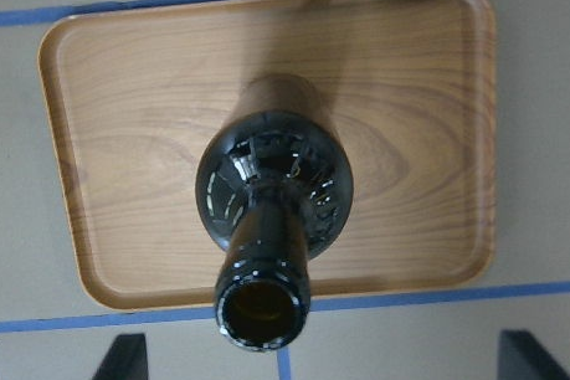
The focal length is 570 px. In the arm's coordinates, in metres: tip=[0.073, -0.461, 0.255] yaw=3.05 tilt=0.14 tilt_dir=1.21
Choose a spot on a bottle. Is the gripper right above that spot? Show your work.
Bottle: at (275, 181)
Where the gripper would land: (311, 232)
Gap right in the image ≈ -0.015 m
Gap up in the image ≈ 0.023 m
Image right, in the arm's axes = (cos(yaw), sin(yaw)) = (cos(3.05), sin(3.05)) = (-0.996, 0.091)
Image up, in the arm's axes = (-sin(yaw), cos(yaw)) = (-0.091, -0.996)
Move = gap right × image right + gap up × image up = -0.015 × (-0.996, 0.091) + 0.023 × (-0.091, -0.996) = (0.013, -0.024) m
New position = tip + move = (0.073, -0.461) + (0.013, -0.024) = (0.086, -0.485) m
Distance to move = √(0.013² + (-0.024)²) = 0.027 m
Lined up (within 0.02 m)? 0.027 ≥ 0.02, so no
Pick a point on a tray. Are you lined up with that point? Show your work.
Tray: at (142, 85)
Where the gripper would land: (311, 232)
Gap right in the image ≈ -0.114 m
Gap up in the image ≈ 0.037 m
Image right, in the arm's axes = (cos(yaw), sin(yaw)) = (cos(3.05), sin(3.05)) = (-0.996, 0.091)
Image up, in the arm's axes = (-sin(yaw), cos(yaw)) = (-0.091, -0.996)
Move = gap right × image right + gap up × image up = -0.114 × (-0.996, 0.091) + 0.037 × (-0.091, -0.996) = (0.110, -0.047) m
New position = tip + move = (0.073, -0.461) + (0.110, -0.047) = (0.183, -0.508) m
Distance to move = √(0.110² + (-0.047)²) = 0.120 m
Lined up (within 0.02 m)? 0.120 ≥ 0.02, so no
